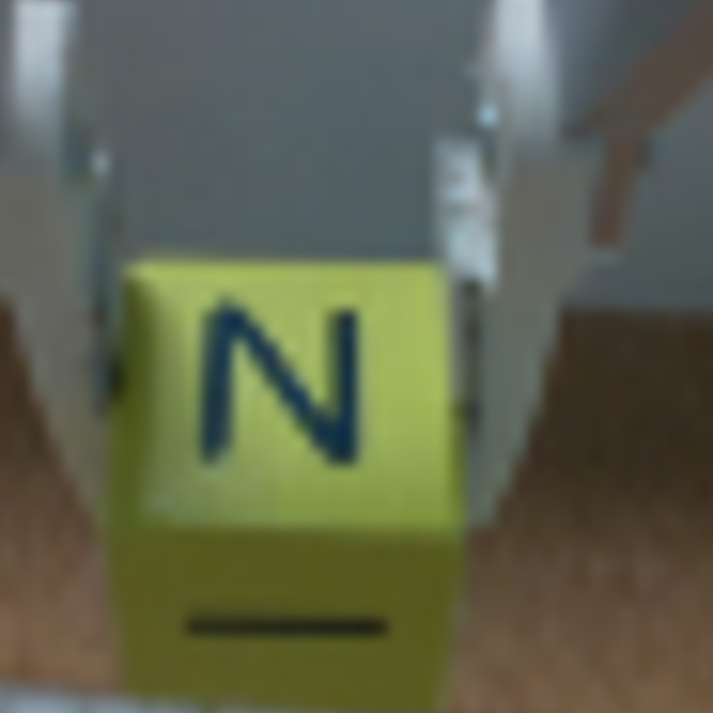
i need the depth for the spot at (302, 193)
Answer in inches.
Estimated at 21.7 in.

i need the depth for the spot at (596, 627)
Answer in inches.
Estimated at 11.1 in.

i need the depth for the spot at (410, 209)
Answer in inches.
Estimated at 21.6 in.

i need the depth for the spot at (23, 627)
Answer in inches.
Estimated at 10.6 in.

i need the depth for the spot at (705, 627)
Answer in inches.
Estimated at 11.2 in.

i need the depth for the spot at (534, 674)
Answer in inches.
Estimated at 10.3 in.

